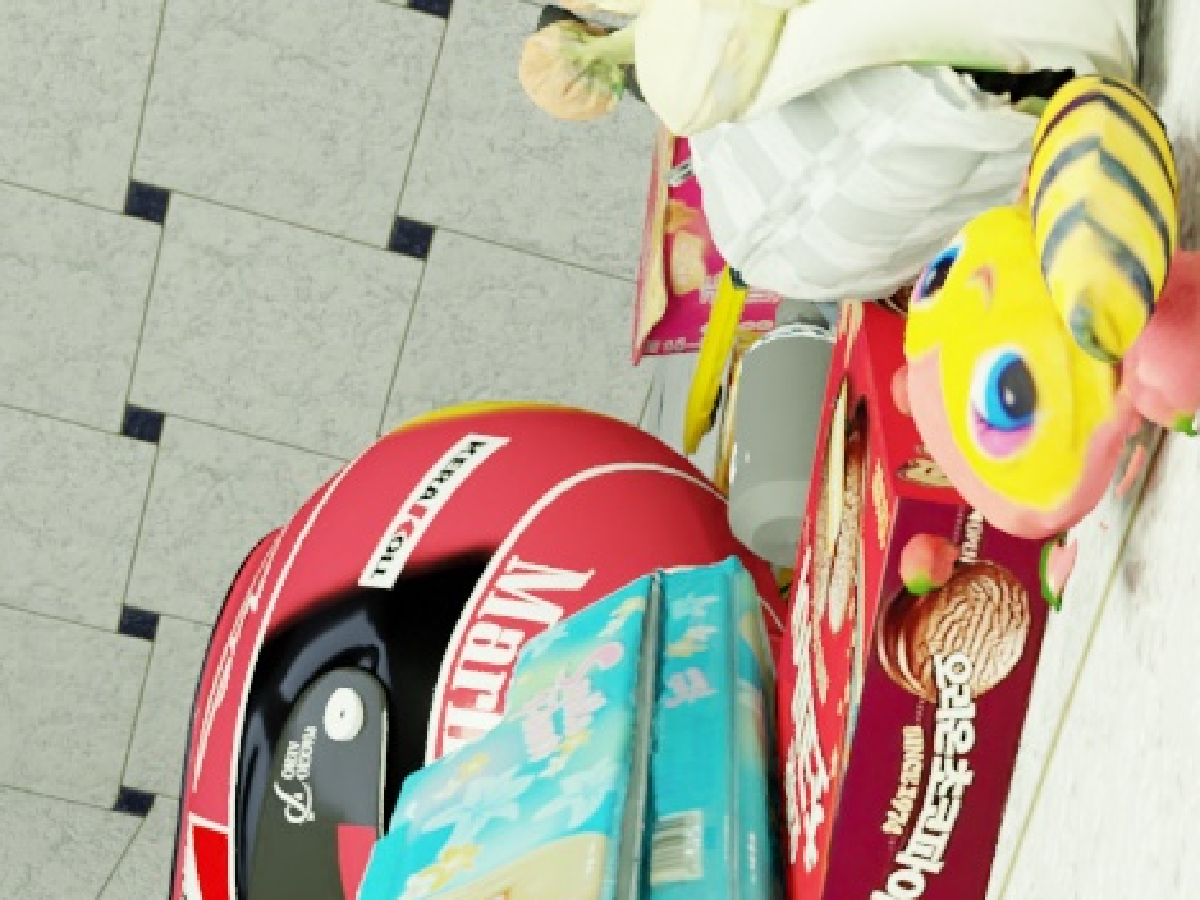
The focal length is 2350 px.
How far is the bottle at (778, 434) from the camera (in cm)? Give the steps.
Edges: (807, 322), (766, 563)
True size ≈ 8.7 cm
Apparent size = sqrt((807 - 766)^2 + (563 - 322)^2) = 244 px
Distance from the camera = focal length * true size / apparent size = 2350 * 8.7 / 244 = 83.8 cm
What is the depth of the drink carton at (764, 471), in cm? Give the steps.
Edges: (816, 331), (777, 581)
True size ≈ 10.4 cm
Apparent size = sqrt((816 - 777)^2 + (581 - 331)^2) = 253 px
Distance from the camera = focal length * true size / apparent size = 2350 * 10.4 / 253 = 96.6 cm
